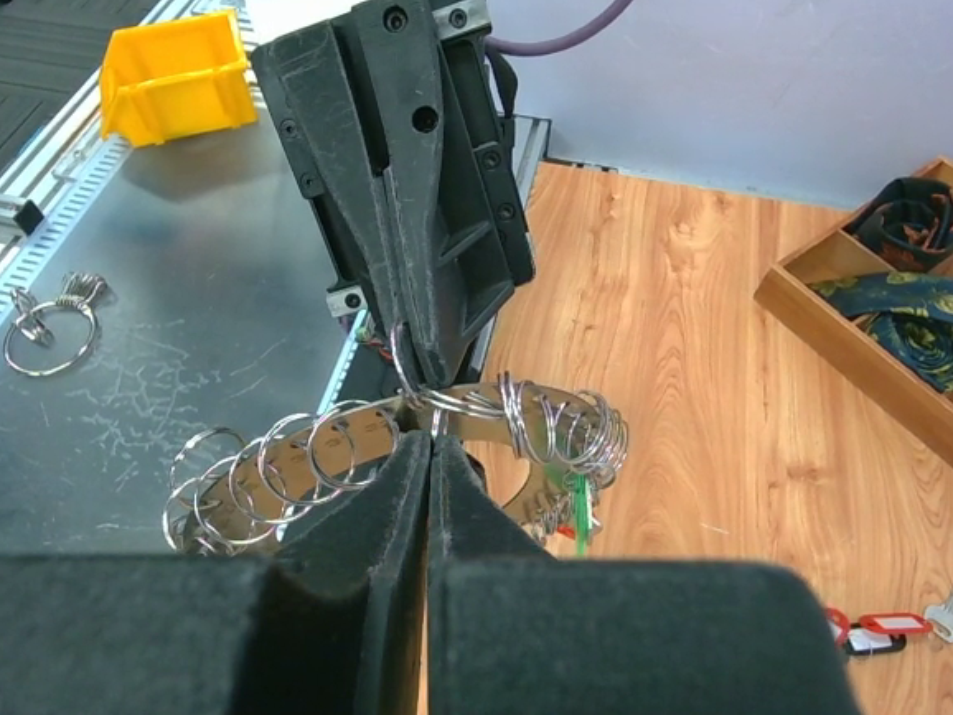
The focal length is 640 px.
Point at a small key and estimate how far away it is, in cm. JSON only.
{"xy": [943, 615], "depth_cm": 46.8}
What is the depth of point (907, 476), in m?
0.53
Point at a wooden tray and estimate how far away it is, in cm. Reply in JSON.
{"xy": [950, 422], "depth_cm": 51.1}
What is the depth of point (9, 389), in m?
0.58
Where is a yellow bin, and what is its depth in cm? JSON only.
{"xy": [173, 81], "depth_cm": 69.1}
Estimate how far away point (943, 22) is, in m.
0.57
